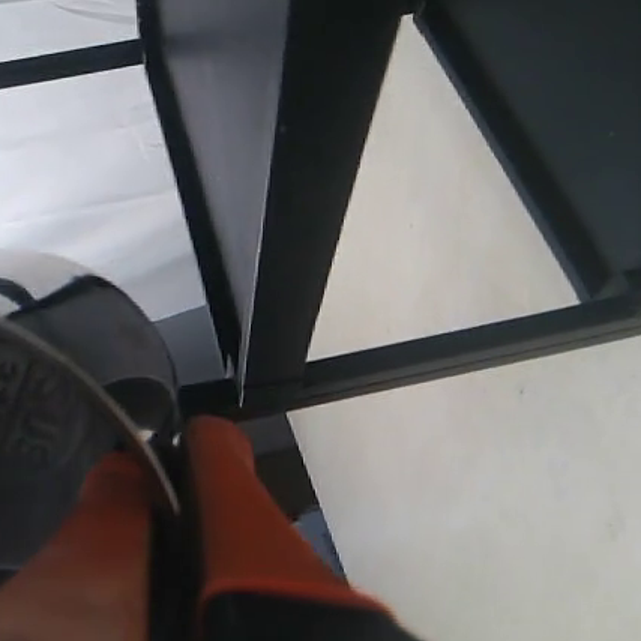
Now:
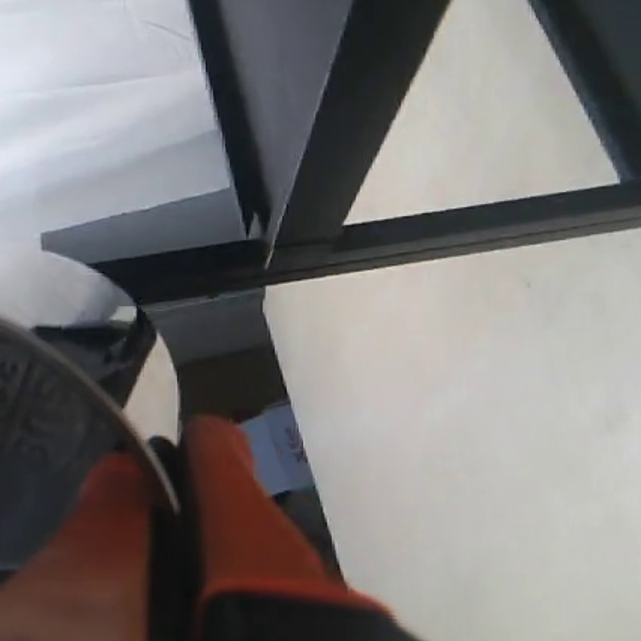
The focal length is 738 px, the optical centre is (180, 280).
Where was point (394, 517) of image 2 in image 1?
[431, 627]
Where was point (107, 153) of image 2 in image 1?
[119, 268]
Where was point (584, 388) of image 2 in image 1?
[592, 492]
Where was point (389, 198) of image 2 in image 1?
[390, 301]
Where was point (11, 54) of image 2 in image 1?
[23, 184]
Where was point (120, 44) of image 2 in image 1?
[125, 167]
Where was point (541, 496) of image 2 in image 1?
[567, 604]
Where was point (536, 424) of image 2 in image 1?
[553, 528]
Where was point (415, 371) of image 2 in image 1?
[434, 473]
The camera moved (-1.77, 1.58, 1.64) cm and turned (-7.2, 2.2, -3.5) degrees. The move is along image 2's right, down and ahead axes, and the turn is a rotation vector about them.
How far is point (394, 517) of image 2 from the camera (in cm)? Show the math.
Match in image 1: (431, 627)
Lens distortion: small
With the camera's turn undone = (431, 627) rotated by (7.2, -2.2, 3.5) degrees = (371, 529)
Shift in x = 371 - 394 = -23 px
Pixels from centre = 371 - 180 = 191 px
Depth = (focal length · move right - pixels from centre · move ahead) / shift = (738 · (-1.77) - 191 · 1.64) / (-23) = (-1306.26 - 313.24) / (-23) = -1619.5 / (-23) = 70.4 cm
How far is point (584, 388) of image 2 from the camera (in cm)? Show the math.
Match in image 1: (592, 492)
Lens distortion: small
With the camera's turn undone = (592, 492) rotated by (7.2, -2.2, 3.5) degrees = (534, 414)
Shift in x = 534 - 584 = -50 px
Pixels from centre = 534 - 180 = 354 px
Depth = (focal length · move right - pixels from centre · move ahead) / shift = (738 · (-1.77) - 354 · 1.64) / (-50) = (-1306.26 - 580.56) / (-50) = -1886.82 / (-50) = 37.7 cm
